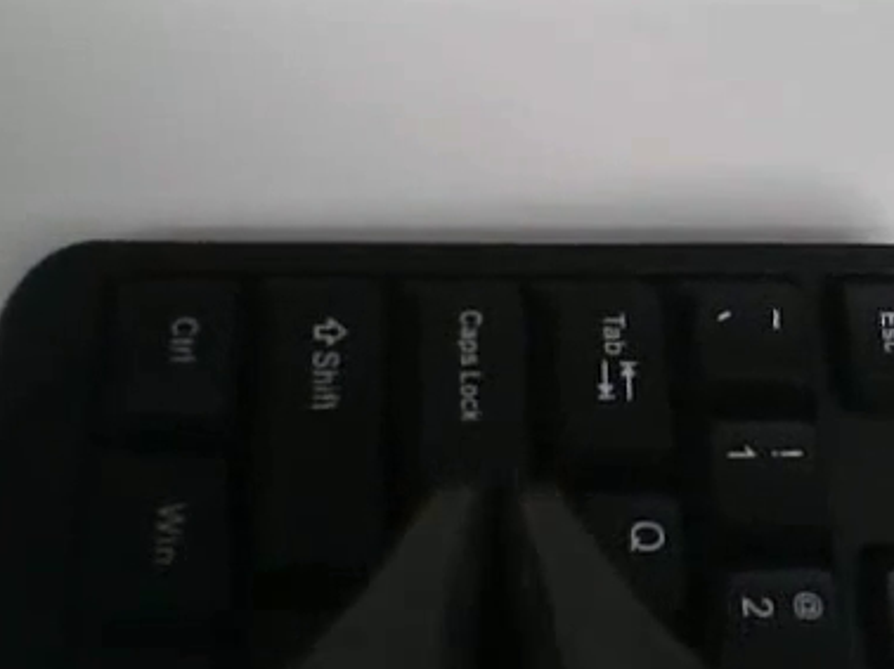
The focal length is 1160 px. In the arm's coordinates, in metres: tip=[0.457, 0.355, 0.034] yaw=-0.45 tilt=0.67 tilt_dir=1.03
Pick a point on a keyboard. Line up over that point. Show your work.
Keyboard: pixel (781, 429)
Where the gripper would land: (459, 636)
Gap right in the picture: about 0.040 m
Gap up in the picture: about 0.026 m
Picture right, in the arm's axes = (cos(yaw), sin(yaw)) = (cos(-0.45), sin(-0.45)) = (0.900, -0.435)
Picture up, in the arm's axes = (-sin(yaw), cos(yaw)) = (0.435, 0.900)
Move = gap right * picture right + gap up * picture up = 0.040 * (0.900, -0.435) + 0.026 * (0.435, 0.900) = (0.047, 0.006) m
New position = tip + move = (0.457, 0.355) + (0.047, 0.006) = (0.504, 0.361) m
Distance to move = sqrt(0.047^2 + 0.006^2) = 0.047 m
Lined up before the move (within 0.02 m)? 0.047 >= 0.02, so no
